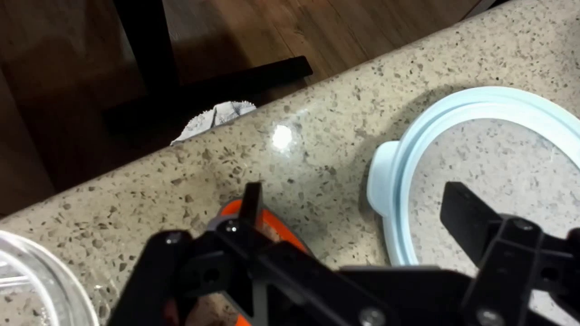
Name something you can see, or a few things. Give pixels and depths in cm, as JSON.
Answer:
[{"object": "lid", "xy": [494, 176], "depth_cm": 22.0}, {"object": "desk", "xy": [326, 149], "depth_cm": 20.2}, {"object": "scissors", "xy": [281, 230], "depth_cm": 17.6}]

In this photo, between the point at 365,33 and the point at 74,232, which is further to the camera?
the point at 365,33

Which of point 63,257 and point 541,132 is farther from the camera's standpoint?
point 541,132

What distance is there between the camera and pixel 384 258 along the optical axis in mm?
187

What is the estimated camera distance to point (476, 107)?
0.739 feet

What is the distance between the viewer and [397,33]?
139.0cm

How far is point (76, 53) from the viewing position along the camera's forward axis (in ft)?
3.458

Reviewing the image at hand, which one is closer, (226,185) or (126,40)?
(226,185)

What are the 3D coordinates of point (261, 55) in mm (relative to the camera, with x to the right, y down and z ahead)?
(-110, -391, 1204)

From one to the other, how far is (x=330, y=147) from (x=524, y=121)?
146 mm

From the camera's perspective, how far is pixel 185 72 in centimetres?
111.9

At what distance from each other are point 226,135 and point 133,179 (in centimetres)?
5.4

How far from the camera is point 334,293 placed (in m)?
0.077

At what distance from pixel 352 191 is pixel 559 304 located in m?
0.104

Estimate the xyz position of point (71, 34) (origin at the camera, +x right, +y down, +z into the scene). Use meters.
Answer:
(-0.710, -0.417, 1.073)

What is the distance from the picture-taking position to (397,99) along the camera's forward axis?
8.86 inches

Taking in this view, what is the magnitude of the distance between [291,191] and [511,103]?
0.548 feet

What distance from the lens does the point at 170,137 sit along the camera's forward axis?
1.043 meters
